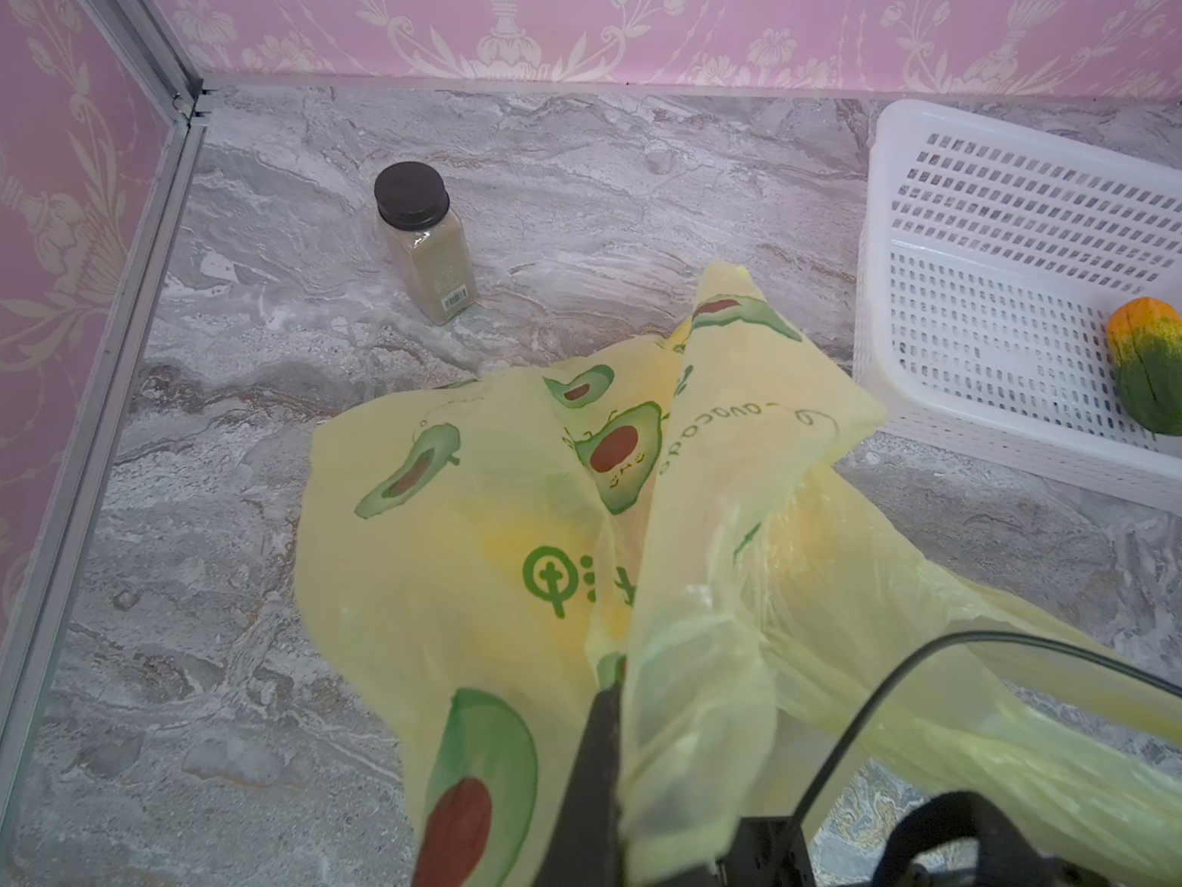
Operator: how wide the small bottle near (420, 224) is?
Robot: Roughly 49 millimeters.
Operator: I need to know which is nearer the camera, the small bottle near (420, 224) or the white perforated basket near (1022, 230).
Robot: Looks like the small bottle.
